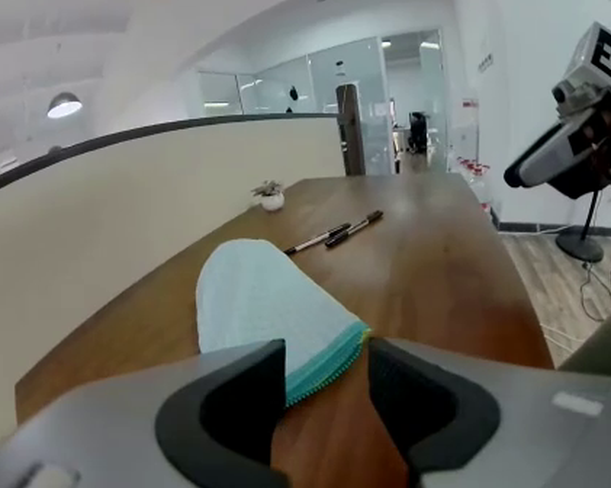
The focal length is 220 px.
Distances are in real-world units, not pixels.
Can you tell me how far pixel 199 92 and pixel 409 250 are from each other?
4.246 metres

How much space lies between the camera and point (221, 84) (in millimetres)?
3365

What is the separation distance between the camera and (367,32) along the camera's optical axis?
248.9 centimetres

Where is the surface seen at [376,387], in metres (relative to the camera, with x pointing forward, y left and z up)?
(0.089, -0.032, -0.068)

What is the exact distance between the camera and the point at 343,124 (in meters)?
1.507

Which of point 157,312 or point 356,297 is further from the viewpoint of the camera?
point 157,312

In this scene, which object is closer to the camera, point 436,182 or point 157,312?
point 157,312

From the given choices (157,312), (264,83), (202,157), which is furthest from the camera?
(264,83)

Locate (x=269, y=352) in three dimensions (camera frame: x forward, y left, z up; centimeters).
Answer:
(9.0, 1.6, -4.7)

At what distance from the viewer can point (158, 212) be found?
418mm

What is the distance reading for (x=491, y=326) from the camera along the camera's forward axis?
0.155 metres

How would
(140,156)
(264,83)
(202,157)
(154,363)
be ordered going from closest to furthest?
(154,363), (140,156), (202,157), (264,83)

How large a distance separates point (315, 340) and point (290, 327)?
2.6 centimetres

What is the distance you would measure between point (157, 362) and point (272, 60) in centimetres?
462.1

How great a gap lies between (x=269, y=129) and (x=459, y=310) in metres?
0.739

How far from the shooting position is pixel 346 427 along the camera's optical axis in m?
0.128

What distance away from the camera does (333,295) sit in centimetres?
25.2

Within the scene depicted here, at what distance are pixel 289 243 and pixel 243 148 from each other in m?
0.379

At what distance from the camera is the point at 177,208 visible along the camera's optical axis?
45.5cm

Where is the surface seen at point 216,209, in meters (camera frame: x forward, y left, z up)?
(0.544, 0.228, 0.086)

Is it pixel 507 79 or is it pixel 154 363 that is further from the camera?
pixel 507 79

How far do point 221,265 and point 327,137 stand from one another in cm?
103.7

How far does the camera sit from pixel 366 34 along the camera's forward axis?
2.524 metres
